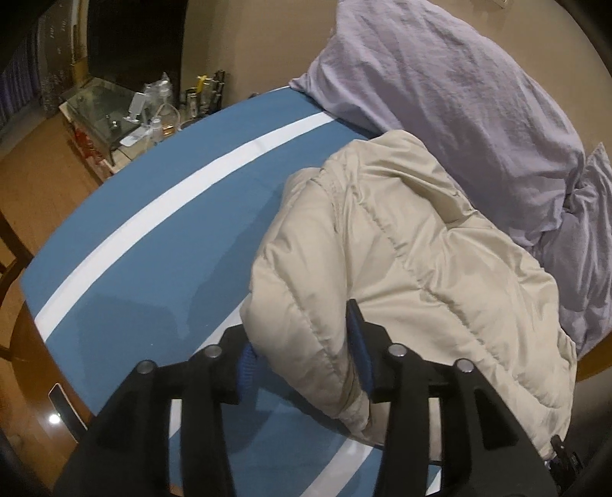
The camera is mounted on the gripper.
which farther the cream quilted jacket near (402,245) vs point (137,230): Point (137,230)
